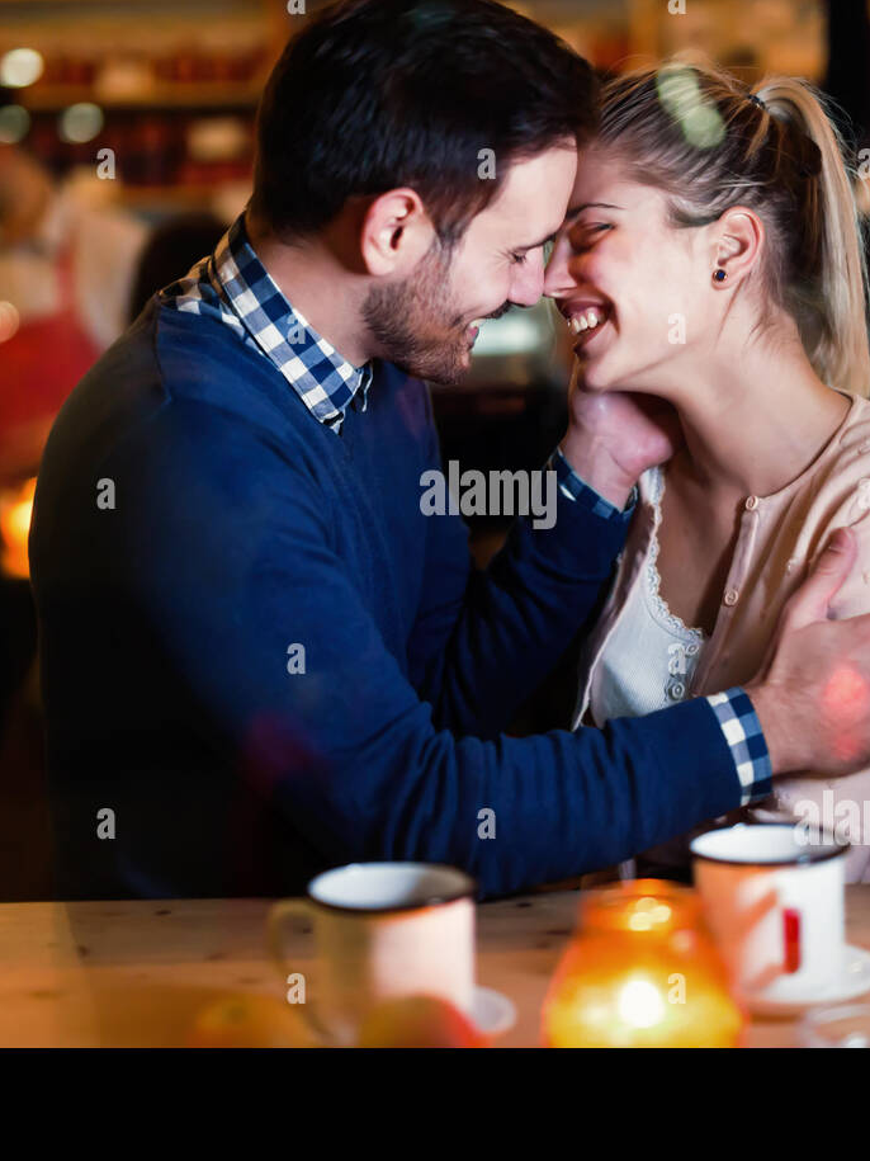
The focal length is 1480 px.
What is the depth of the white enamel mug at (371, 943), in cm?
79.1
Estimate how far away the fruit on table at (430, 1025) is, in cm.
79.9
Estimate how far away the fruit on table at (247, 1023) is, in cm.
86.6
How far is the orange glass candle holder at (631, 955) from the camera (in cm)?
88.6
